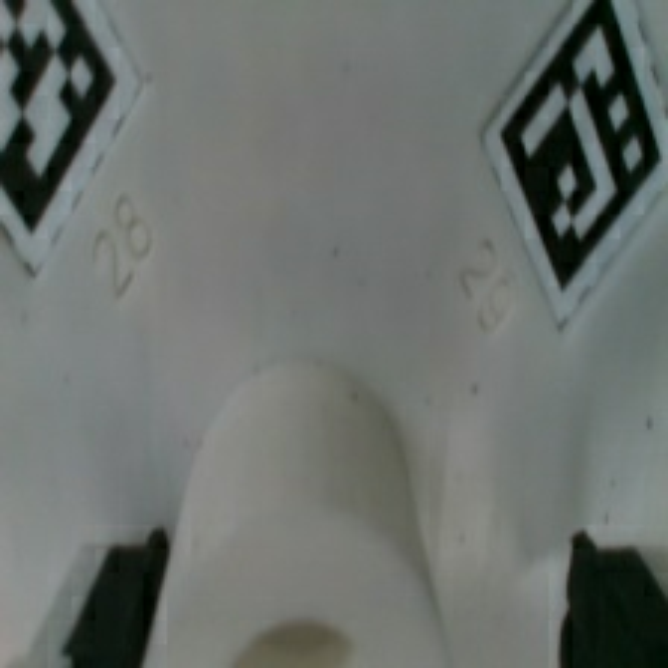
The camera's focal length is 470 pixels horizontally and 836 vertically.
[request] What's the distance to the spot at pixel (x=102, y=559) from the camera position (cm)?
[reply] 8.0
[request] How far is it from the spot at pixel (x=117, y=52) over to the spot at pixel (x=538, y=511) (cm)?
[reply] 8.5
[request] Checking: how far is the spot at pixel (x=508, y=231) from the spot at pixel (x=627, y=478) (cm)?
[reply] 3.8
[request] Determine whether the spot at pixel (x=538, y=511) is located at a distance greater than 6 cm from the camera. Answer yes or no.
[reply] yes
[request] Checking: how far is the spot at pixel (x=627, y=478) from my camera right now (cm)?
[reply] 8.9
